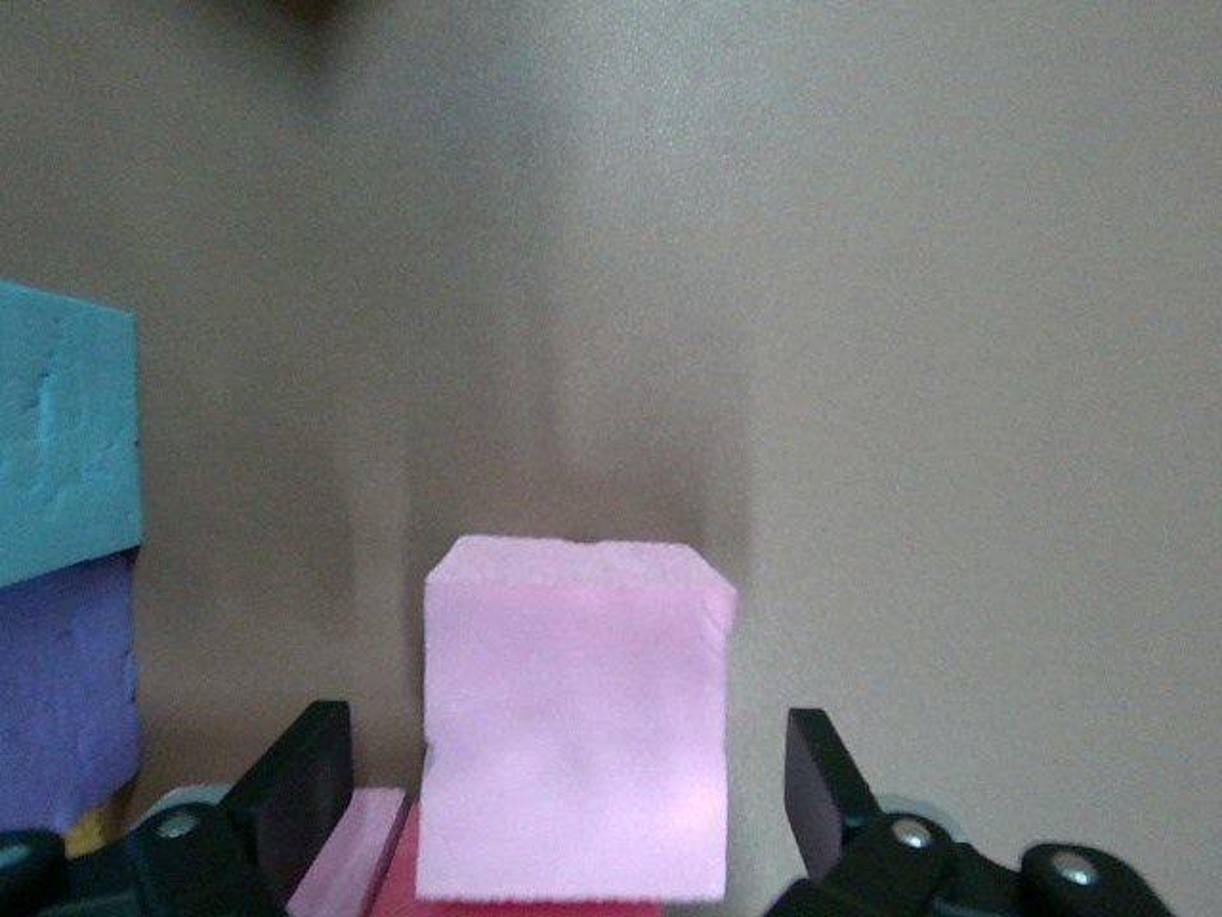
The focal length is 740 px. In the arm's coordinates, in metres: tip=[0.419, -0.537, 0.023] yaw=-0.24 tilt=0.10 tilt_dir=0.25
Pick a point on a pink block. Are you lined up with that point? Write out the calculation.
Pink block: pixel (573, 746)
Where the gripper would land: (570, 746)
Gap right in the picture ≈ 0.001 m
Gap up in the picture ≈ 0.013 m
Picture right, in the arm's axes = (cos(yaw), sin(yaw)) = (cos(-0.24), sin(-0.24)) = (0.971, -0.238)
Picture up, in the arm's axes = (-sin(yaw), cos(yaw)) = (0.238, 0.971)
Move = gap right * picture right + gap up * picture up = 0.001 * (0.971, -0.238) + 0.013 * (0.238, 0.971) = (0.004, 0.012) m
Target = tip + move = (0.419, -0.537) + (0.004, 0.012) = (0.423, -0.525) m
Distance to move = sqrt(0.004^2 + 0.012^2) = 0.013 m
Lined up (within 0.02 m)? 0.013 < 0.02, so yes
